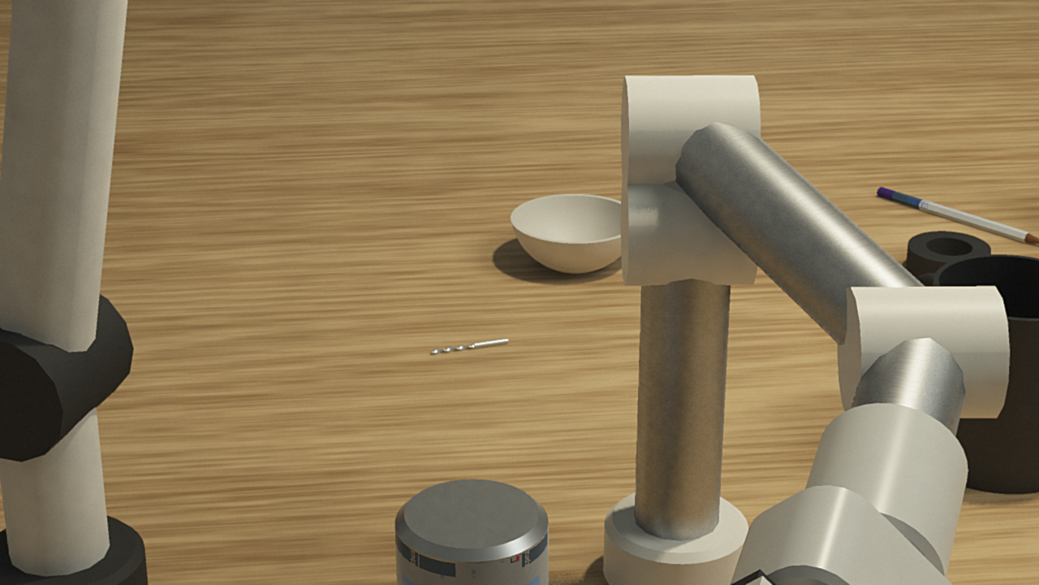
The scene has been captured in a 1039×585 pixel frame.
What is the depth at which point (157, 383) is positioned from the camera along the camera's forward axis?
4.047ft

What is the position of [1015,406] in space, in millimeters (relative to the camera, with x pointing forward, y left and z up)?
(1090, -271, -62)

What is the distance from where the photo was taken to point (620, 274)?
138.7 centimetres

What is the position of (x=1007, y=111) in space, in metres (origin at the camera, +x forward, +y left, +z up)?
(1.699, -0.415, 0.154)

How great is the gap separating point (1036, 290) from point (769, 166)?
0.32 m

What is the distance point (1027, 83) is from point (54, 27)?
3.703 feet

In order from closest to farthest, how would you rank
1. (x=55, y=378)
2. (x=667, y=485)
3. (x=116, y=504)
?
(x=55, y=378), (x=667, y=485), (x=116, y=504)

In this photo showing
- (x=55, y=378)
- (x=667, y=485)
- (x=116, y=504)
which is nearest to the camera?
(x=55, y=378)

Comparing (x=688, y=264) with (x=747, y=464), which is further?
(x=747, y=464)

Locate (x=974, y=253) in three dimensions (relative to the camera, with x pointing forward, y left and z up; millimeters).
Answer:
(1372, -313, 26)

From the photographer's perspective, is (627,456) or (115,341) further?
(627,456)

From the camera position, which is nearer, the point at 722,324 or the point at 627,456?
the point at 722,324

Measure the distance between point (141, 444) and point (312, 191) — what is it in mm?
406

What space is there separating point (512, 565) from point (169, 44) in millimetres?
1136

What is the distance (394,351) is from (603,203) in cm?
22.9

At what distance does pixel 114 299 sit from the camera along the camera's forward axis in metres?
1.35

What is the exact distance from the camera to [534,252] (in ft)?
4.50

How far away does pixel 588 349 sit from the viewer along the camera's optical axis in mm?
1278

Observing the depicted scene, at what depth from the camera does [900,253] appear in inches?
55.92

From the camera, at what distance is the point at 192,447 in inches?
45.68

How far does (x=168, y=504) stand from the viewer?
1.10m

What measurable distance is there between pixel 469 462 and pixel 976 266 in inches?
12.29

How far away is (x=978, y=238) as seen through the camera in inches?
55.01
